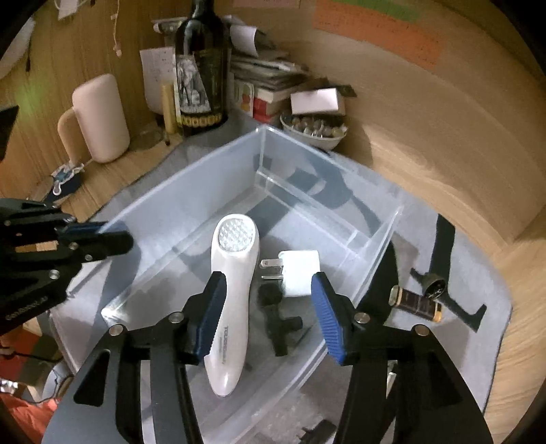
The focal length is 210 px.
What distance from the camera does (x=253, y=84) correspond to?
257mm

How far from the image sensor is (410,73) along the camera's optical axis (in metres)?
0.195

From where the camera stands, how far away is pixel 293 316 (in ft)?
0.549

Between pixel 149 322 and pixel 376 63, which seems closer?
pixel 149 322

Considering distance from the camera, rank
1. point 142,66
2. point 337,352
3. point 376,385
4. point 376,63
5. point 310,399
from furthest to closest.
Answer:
point 142,66 → point 376,63 → point 310,399 → point 337,352 → point 376,385

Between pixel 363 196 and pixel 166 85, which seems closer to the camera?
pixel 363 196

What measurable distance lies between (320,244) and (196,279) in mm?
129

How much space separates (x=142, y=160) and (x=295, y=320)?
1.065ft

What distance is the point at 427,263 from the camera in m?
0.211

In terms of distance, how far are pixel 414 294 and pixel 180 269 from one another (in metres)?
0.241

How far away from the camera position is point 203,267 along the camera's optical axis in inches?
7.45

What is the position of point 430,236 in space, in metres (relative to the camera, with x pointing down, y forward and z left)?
(0.015, 0.235, -0.234)

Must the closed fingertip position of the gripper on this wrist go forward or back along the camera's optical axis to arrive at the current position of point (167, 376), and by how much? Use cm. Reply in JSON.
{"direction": "back", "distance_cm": 8.4}

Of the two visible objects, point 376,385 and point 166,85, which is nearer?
point 376,385

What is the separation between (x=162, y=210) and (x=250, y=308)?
111 millimetres

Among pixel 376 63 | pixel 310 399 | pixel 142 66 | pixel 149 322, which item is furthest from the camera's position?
pixel 142 66

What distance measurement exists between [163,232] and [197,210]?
40 millimetres

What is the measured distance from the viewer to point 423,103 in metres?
0.213

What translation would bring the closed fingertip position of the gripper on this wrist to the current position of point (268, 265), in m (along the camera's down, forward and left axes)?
(-0.006, 0.031, 0.000)

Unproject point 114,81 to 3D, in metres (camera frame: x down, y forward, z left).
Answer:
(-0.227, 0.204, 0.241)

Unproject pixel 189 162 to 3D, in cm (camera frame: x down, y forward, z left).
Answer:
(-9.0, 27.4, 10.9)

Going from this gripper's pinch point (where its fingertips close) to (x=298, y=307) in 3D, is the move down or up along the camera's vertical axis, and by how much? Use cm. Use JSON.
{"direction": "down", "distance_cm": 3.5}

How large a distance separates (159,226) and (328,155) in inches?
9.62

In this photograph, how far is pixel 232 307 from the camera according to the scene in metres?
0.143

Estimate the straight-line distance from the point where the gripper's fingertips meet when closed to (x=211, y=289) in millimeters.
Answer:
44

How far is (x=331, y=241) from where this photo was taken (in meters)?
0.219

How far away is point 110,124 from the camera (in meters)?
0.241
